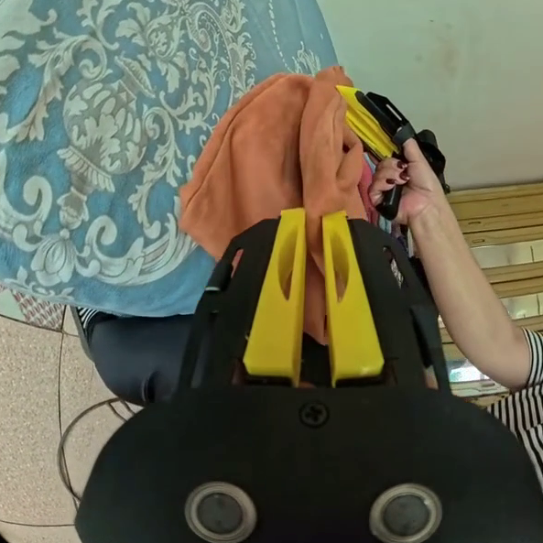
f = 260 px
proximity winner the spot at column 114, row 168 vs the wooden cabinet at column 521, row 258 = spot at column 114, row 168
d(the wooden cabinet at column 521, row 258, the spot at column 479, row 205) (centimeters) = 57.8
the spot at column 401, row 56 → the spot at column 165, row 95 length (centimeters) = 123.0
